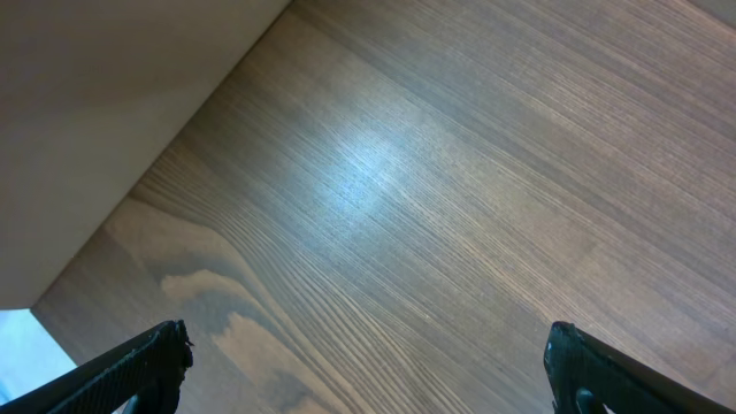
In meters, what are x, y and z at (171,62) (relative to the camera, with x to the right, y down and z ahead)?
(-0.222, -0.164, 0.418)

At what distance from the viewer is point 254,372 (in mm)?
438

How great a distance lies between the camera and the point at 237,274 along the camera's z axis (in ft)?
1.50

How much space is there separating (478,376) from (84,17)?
0.51 m

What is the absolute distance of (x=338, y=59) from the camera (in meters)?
0.47

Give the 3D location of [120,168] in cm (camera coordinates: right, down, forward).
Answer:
(-30.7, -4.9, 45.7)

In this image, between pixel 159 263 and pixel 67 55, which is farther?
pixel 159 263

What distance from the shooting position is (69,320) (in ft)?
1.58

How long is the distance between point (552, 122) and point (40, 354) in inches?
27.65

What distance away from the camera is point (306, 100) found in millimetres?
473

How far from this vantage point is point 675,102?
0.41 metres

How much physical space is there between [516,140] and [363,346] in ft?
0.96

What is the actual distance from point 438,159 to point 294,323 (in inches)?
10.10

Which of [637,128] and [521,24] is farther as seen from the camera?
[521,24]

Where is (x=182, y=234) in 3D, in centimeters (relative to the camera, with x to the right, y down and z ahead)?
(-23.7, 3.3, 47.3)

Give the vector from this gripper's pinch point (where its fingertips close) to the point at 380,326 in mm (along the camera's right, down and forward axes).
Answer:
(14, 100, 328)

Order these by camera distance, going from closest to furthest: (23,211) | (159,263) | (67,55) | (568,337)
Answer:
(568,337), (67,55), (23,211), (159,263)

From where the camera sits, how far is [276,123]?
47.4cm

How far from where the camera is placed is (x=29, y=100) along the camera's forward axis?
13.05 inches

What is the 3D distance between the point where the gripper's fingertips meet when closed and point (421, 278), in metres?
0.34

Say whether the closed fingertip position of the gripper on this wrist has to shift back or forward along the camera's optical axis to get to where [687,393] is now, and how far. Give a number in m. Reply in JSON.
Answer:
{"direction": "back", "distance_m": 0.036}

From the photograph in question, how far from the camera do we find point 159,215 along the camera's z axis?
0.48 meters

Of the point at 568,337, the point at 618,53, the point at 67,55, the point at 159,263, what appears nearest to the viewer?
the point at 568,337

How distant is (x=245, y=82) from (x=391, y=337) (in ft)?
1.21

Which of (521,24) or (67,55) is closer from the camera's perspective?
(67,55)

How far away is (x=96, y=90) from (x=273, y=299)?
0.945ft

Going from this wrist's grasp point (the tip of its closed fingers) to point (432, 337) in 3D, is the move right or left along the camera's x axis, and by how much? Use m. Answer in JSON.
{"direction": "right", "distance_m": 0.072}
